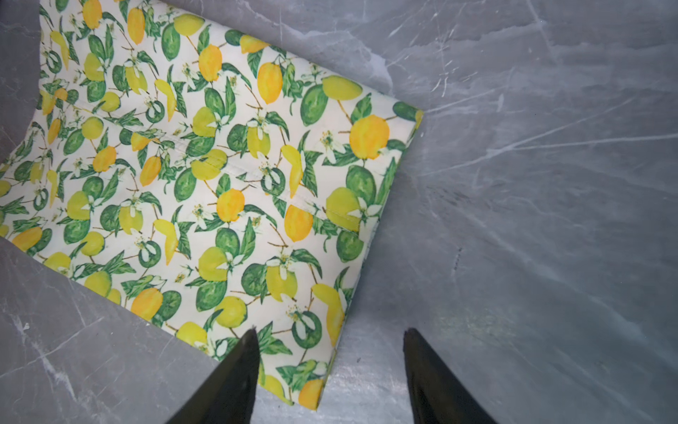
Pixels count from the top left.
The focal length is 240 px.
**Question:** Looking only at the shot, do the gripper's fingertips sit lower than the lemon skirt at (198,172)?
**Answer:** yes

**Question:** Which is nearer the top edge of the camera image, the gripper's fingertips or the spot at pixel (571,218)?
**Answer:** the spot at pixel (571,218)

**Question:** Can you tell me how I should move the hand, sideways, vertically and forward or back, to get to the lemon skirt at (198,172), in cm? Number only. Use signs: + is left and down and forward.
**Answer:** (9.6, -2.8, 10.8)

